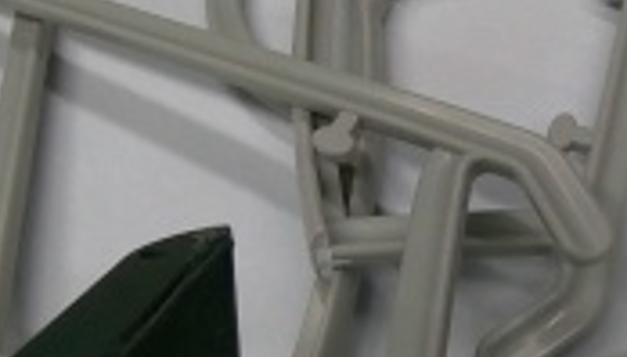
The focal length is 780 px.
What's the distance between the spot at pixel column 9, row 23 and the spot at pixel column 592, row 279 in inches? Round it. Number only. Answer: 7
I want the one farther from the camera, the spot at pixel column 84, row 153 or the spot at pixel column 9, row 23. Answer: spot at pixel column 9, row 23
Could you estimate how far the spot at pixel column 610, row 70 is from the camera in inches? Round it. Number only. Answer: 8
